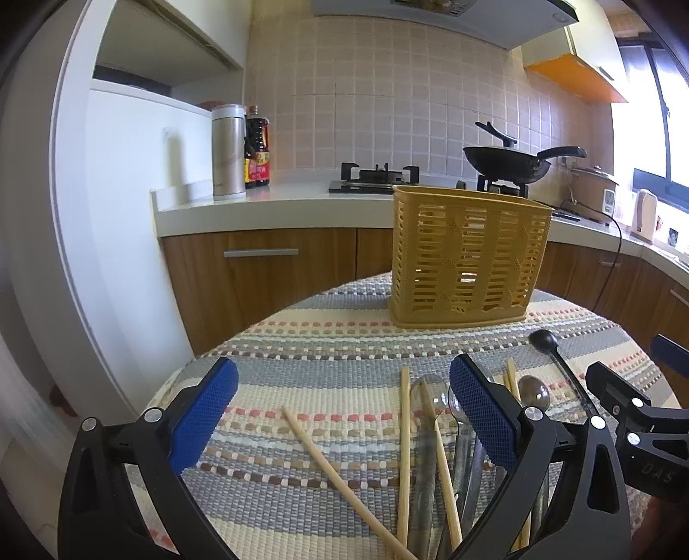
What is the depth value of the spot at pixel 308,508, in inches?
4.6 inches.
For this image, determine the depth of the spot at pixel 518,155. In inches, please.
21.9 inches.
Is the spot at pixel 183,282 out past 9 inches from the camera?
Yes.
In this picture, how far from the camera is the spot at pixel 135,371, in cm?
33.9 centimeters.
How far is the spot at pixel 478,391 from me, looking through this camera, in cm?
8.3 centimeters.
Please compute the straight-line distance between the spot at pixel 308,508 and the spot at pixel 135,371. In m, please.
0.411 meters.
